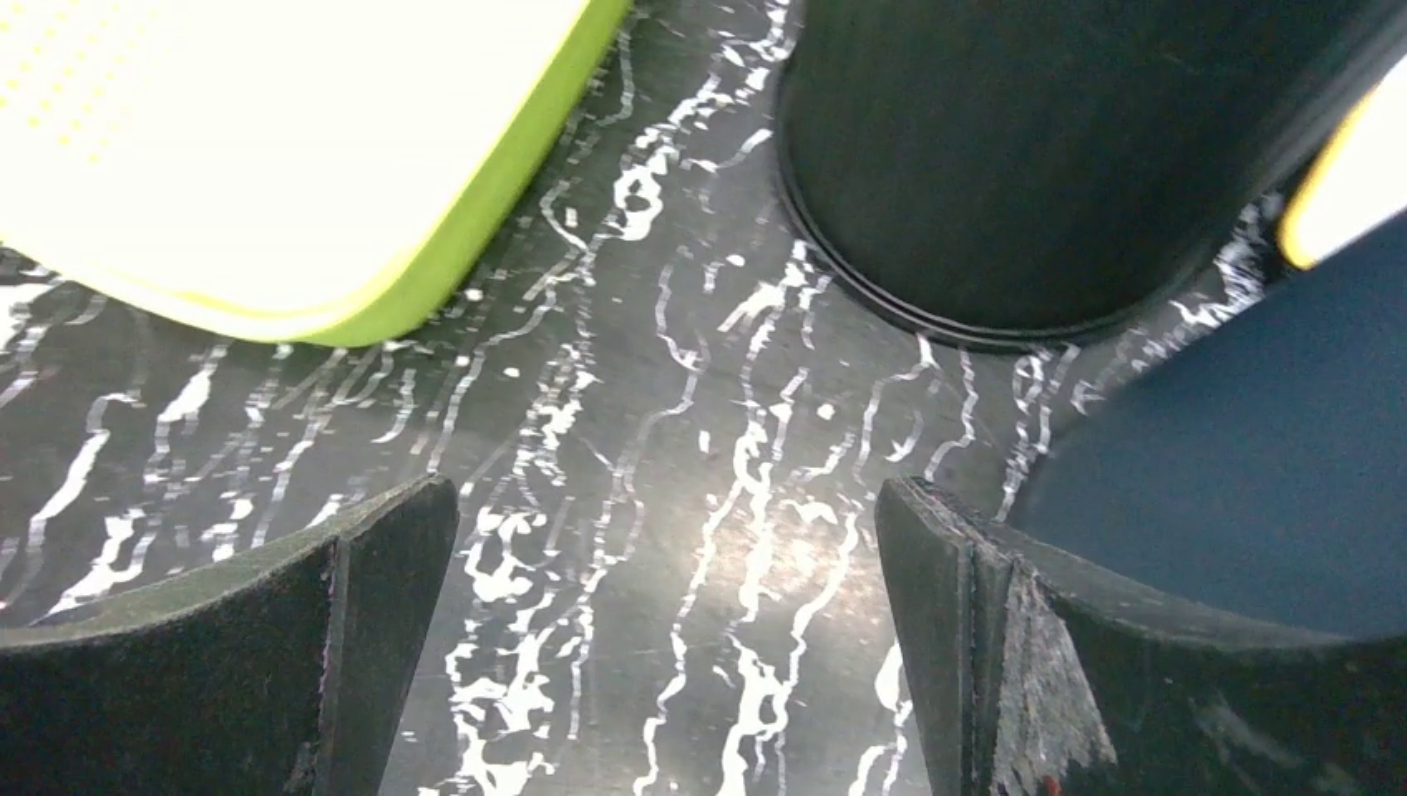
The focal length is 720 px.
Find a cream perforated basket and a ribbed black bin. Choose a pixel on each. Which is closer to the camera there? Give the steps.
Cream perforated basket: pixel (271, 156), depth ~ 38.9 cm
Ribbed black bin: pixel (1032, 145), depth ~ 22.9 cm
Depths: 22.9 < 38.9
Closer: ribbed black bin
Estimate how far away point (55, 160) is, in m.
0.36
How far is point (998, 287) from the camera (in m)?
0.31
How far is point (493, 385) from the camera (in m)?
0.36
